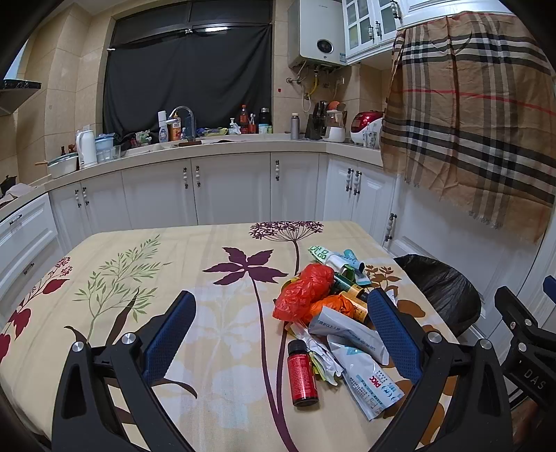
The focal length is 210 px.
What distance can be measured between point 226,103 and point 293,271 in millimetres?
1614

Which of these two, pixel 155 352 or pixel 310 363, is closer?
pixel 155 352

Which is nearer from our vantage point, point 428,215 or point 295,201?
point 428,215

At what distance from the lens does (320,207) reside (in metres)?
1.351

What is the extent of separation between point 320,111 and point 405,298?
1.511 meters

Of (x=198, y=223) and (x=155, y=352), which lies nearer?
(x=155, y=352)

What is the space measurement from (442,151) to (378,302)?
573 millimetres

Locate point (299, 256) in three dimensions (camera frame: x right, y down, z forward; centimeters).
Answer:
(3.3, 4.1, 38.4)

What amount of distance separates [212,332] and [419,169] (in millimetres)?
667

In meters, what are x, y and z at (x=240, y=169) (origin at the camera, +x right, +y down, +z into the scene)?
(-0.220, -0.349, 1.123)

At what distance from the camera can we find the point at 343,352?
177mm

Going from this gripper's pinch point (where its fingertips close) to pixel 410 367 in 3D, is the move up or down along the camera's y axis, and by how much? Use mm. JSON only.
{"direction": "down", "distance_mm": 17}

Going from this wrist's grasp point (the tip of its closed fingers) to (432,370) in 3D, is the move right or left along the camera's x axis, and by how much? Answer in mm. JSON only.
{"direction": "right", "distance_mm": 50}

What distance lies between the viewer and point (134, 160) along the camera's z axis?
0.910 metres

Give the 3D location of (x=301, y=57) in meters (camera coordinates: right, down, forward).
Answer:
(0.144, -1.235, 1.120)

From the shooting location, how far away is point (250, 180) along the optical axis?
1.162m

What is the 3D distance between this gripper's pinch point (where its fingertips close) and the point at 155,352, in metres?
0.084

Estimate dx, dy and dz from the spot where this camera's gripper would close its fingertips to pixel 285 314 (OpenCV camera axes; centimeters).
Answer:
(0.5, 5.3, 9.0)

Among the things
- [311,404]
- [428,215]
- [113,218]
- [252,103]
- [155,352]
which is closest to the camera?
[155,352]

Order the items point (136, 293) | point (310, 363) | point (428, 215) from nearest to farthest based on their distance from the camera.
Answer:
point (310, 363)
point (136, 293)
point (428, 215)

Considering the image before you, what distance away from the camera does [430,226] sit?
22.64 inches

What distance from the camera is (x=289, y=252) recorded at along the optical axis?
395mm

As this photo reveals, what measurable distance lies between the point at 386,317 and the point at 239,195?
1163mm

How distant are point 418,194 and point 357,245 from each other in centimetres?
40.7

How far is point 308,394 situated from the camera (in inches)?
5.63

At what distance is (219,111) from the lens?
4.748 feet

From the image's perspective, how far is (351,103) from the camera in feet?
4.374
